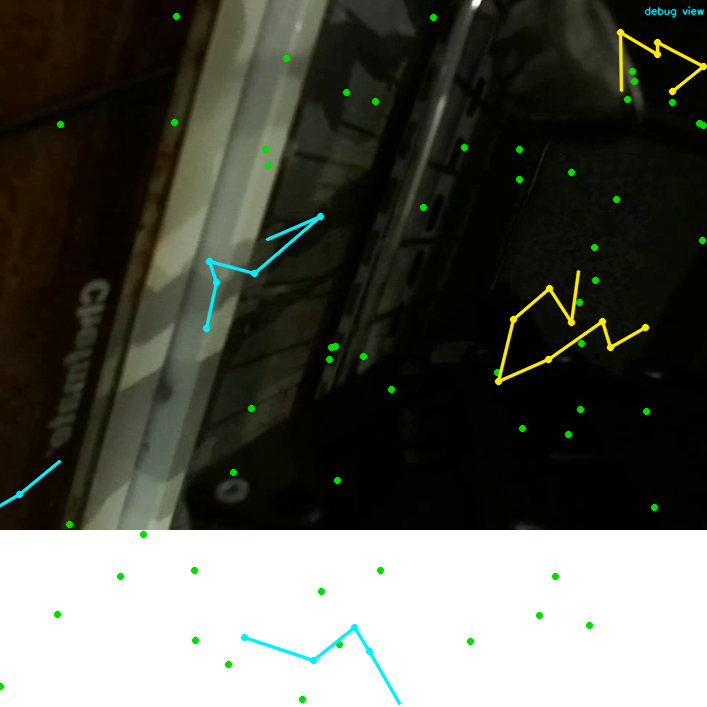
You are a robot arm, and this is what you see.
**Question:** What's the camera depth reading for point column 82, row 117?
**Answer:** 117 millimetres.

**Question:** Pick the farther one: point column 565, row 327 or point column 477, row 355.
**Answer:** Point column 565, row 327 lies farther out.

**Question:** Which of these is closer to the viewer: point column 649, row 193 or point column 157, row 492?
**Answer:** Point column 157, row 492 is nearer.

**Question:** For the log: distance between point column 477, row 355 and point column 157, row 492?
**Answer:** I'd say 90 millimetres.

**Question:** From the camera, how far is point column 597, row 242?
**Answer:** About 285 millimetres.

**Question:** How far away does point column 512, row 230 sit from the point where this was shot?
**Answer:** Somewhere near 300 millimetres.

